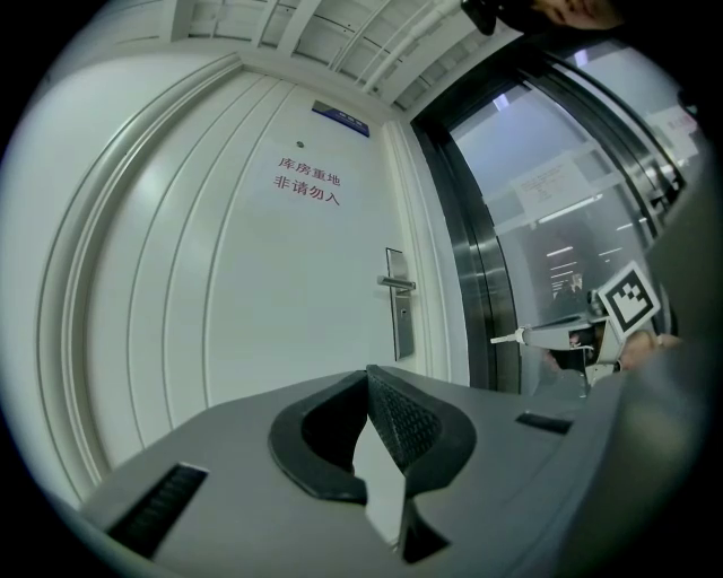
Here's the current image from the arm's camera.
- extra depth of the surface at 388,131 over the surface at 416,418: 27.1 inches.
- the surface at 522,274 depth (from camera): 22.8 inches.
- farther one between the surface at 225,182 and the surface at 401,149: The surface at 401,149.
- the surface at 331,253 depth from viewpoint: 16.2 inches.
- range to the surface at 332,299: 15.2 inches.
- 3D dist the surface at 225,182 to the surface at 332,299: 15.1 inches.
